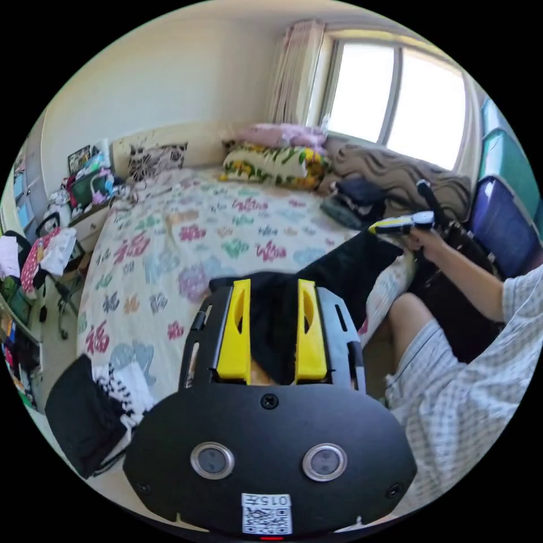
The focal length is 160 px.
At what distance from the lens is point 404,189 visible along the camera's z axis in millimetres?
760

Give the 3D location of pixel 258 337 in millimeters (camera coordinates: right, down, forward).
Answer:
(-38, 156, 388)

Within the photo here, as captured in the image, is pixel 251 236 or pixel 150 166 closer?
pixel 251 236

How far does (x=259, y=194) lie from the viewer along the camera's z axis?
3.515 ft

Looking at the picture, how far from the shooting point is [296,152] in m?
1.022

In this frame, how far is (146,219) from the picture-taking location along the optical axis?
753 millimetres

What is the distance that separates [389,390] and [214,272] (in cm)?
67.6

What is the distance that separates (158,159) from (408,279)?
2.331 meters

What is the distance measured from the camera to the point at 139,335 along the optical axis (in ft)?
1.126

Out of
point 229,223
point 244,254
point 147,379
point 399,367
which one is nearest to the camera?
point 147,379

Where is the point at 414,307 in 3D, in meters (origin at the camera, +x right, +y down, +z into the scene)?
(0.518, 0.115, 0.440)

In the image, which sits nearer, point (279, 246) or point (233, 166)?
point (279, 246)

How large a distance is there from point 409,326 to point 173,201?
1.470 meters

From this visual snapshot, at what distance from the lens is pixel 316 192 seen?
1301 mm

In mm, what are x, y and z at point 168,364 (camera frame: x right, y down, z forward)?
(-265, 222, 314)

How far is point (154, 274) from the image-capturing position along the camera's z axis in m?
0.490

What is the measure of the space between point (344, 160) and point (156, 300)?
154.2cm

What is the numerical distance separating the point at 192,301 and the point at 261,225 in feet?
1.628

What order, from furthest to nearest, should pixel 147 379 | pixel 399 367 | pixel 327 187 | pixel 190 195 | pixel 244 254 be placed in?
pixel 327 187 > pixel 190 195 > pixel 244 254 > pixel 399 367 > pixel 147 379

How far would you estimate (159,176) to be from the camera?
1128 mm

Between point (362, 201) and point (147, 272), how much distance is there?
111.7 centimetres

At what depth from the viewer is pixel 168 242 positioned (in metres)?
0.613

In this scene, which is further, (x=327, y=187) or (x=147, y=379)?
(x=327, y=187)
